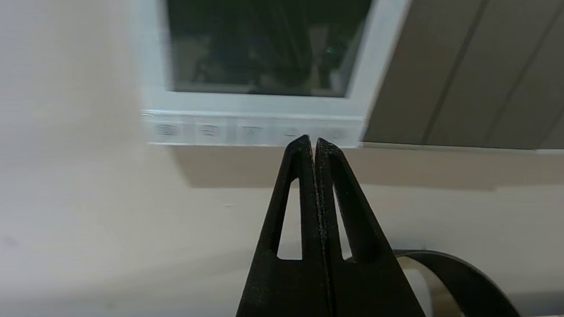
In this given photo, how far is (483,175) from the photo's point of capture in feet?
0.682

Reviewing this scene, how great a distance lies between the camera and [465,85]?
5.77 inches

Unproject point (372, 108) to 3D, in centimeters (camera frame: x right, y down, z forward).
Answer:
(3.7, -2.0, 15.0)

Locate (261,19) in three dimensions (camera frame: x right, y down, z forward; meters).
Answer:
(-0.006, -0.045, 0.118)

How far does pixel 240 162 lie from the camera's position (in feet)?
0.600

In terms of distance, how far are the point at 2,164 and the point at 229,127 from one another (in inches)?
4.45

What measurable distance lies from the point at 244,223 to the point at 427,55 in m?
0.135

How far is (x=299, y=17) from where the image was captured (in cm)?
11.9

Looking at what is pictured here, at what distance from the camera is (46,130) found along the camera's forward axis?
15.9cm

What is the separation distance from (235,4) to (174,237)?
0.150 metres

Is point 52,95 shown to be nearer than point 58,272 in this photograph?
Yes

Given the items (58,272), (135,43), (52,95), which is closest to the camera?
(135,43)

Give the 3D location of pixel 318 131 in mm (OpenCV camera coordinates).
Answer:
(15, -11, 151)

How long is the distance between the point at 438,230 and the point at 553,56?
0.134 metres

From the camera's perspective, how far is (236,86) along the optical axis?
0.134 meters

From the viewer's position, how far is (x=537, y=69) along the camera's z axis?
0.145m

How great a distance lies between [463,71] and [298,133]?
6.8 centimetres

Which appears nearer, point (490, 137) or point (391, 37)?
point (391, 37)

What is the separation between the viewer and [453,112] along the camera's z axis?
6.10 inches

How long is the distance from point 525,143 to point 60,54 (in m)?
0.203

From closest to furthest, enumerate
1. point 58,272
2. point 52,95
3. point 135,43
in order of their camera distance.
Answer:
point 135,43, point 52,95, point 58,272

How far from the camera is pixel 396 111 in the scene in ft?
0.498

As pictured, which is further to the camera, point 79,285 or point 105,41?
point 79,285
